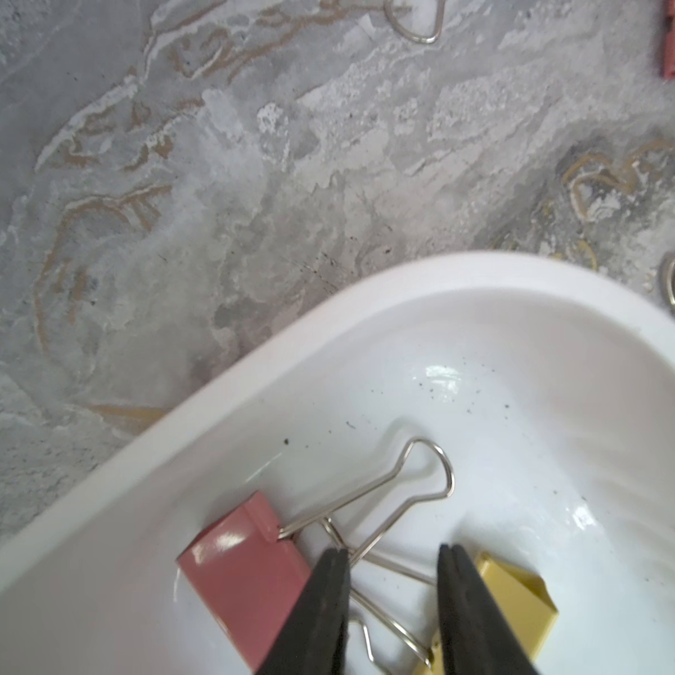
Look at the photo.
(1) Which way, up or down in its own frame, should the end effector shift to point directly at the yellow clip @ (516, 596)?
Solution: down
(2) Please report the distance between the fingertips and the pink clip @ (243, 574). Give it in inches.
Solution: approx. 2.1 in
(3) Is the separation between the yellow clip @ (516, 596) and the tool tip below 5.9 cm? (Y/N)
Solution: Y
